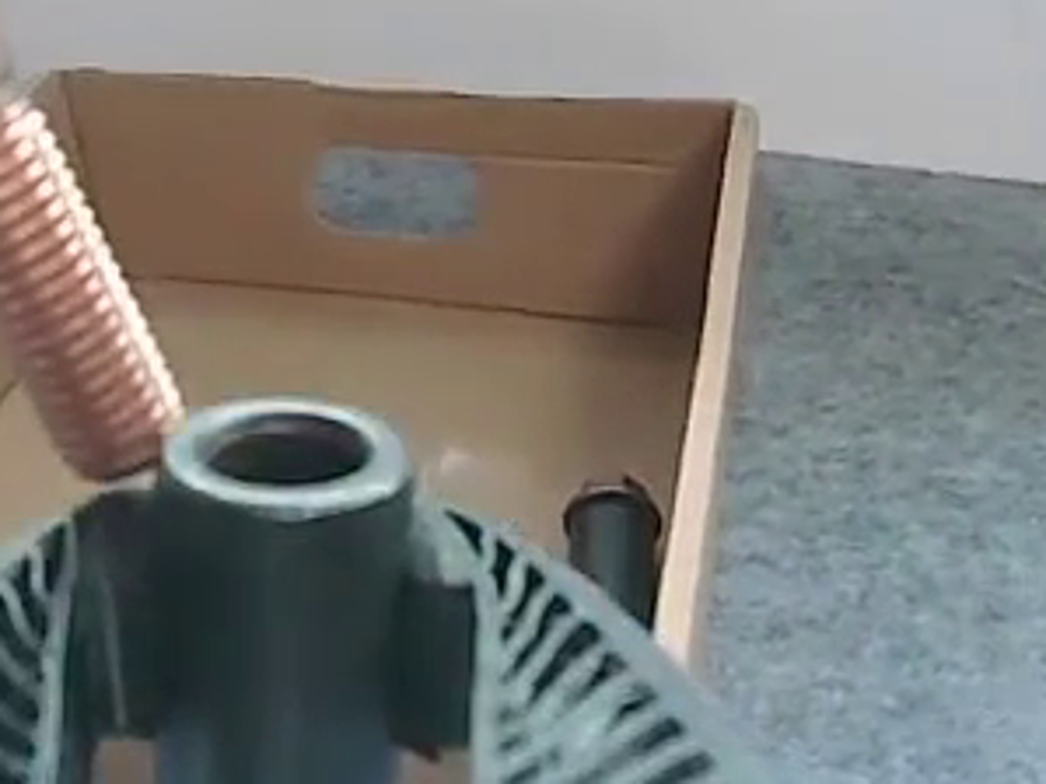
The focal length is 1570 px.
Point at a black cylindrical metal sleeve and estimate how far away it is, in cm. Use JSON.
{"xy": [281, 509], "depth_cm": 10.2}
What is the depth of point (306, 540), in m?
0.102
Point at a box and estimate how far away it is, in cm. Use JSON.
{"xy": [505, 274], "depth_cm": 40.0}
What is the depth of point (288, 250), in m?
0.417
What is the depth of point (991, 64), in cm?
43.4
